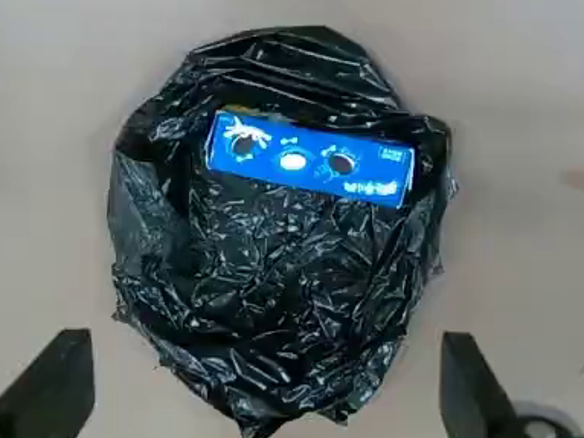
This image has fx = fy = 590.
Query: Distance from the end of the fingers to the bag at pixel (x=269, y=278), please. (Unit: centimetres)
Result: 44.6 cm
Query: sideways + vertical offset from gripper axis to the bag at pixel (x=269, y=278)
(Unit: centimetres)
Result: 3.2 cm to the left / 13.4 cm down
